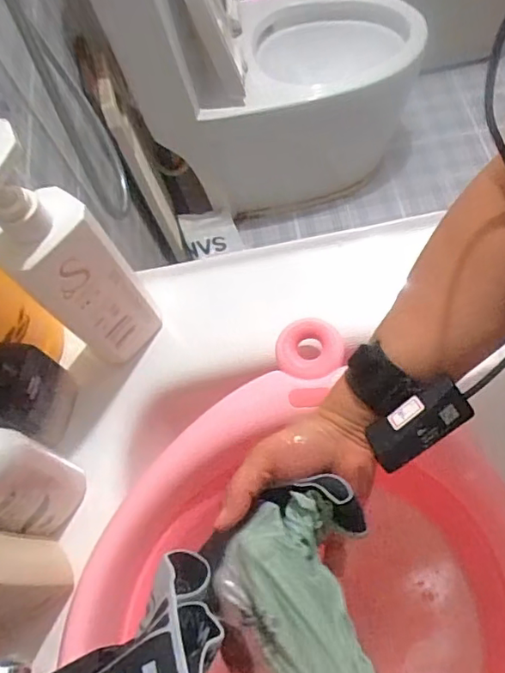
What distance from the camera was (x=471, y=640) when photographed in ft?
1.495

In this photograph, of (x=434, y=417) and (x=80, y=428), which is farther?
(x=80, y=428)

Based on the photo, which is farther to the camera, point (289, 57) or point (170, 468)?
point (289, 57)

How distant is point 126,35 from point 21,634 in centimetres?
99.7

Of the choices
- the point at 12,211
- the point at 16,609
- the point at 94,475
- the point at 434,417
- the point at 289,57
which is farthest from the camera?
the point at 289,57

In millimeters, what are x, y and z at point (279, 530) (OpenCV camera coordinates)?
(20, 129, 372)

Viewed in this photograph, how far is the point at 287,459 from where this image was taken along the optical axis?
389 mm

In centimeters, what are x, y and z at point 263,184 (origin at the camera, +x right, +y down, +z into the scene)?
(3.7, -40.6, 148.2)

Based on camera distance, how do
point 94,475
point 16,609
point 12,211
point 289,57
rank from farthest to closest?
point 289,57, point 94,475, point 16,609, point 12,211

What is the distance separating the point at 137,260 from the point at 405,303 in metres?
0.999

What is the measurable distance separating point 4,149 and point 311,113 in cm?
103.8

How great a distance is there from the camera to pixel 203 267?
58.8cm

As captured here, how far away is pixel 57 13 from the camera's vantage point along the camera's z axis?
3.428ft

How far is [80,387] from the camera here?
55.6cm

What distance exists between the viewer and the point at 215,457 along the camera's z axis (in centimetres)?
48.9

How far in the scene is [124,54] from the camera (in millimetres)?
1101

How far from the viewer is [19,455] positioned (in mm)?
436

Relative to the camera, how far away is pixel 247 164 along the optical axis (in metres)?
1.397

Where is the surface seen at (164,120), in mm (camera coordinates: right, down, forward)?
(-177, -457, 1208)

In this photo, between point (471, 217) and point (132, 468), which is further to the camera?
point (132, 468)

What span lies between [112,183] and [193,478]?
2.389ft

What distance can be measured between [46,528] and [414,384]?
32.3 centimetres

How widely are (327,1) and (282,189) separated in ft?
1.531
